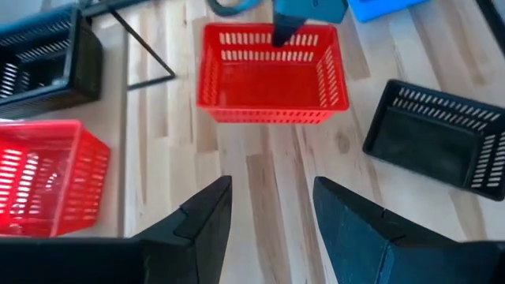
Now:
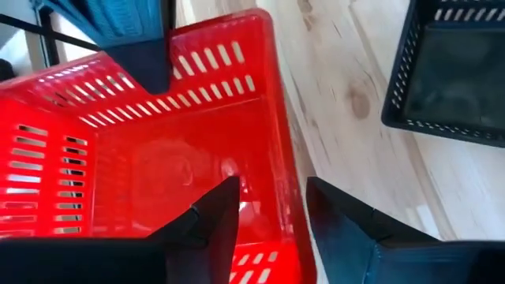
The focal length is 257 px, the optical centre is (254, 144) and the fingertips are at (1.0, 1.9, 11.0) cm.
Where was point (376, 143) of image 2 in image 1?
[351, 171]
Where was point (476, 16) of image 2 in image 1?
[413, 108]
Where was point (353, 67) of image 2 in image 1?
[343, 119]
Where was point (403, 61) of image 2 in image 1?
[377, 120]
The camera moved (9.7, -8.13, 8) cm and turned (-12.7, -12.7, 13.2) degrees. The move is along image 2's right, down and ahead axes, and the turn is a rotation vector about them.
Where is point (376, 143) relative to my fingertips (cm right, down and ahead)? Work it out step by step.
Match in image 1: (351, 171)
Lens distortion: small
With the camera's turn undone = (351, 171) rotated by (12.7, 12.7, -13.2) degrees = (422, 81)
Disparity in y = 81 - 143 = -62 px
Pixels from centre = 81 - 144 = -63 px
Depth = (focal length * move down - pixels from centre * move ahead) / disparity = (257 * (-8.13) - (-63) * 8) / (-62) = (-2089.41 - (-504)) / (-62) = -1585.41 / (-62) = 25.6 cm
Right of the camera = (x - centre x) * depth / focal length = (376 - 254) * 25.6 / 257 = 12.2 cm
Down from the camera = (y - centre y) * depth / focal length = (143 - 144) * 25.6 / 257 = -0.1 cm
Offset = (right, down, depth) - fingertips = (12.2, -0.1, 25.6) - (1.0, 1.9, 11.0) = (11.2, -2.0, 14.6) cm
Between the fingers? no
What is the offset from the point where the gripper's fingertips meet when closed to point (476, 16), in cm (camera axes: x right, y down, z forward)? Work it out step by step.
Match in image 1: (413, 108)
Lens distortion: small
With the camera's turn undone = (413, 108) rotated by (12.7, 12.7, -13.2) degrees = (500, -21)
Disparity in y = -21 - 16 = -37 px
Pixels from centre = -21 - 144 = -165 px
Depth = (focal length * move down - pixels from centre * move ahead) / disparity = (257 * (-8.13) - (-165) * 8) / (-37) = (-2089.41 - (-1320)) / (-37) = -769.41 / (-37) = 20.8 cm
Right of the camera ≈ 18.2 cm
Down from the camera ≈ -10.5 cm
Offset = (right, down, depth) - fingertips = (18.2, -10.5, 20.8) - (1.0, 1.9, 11.0) = (17.2, -12.4, 9.8) cm
Between the fingers? no
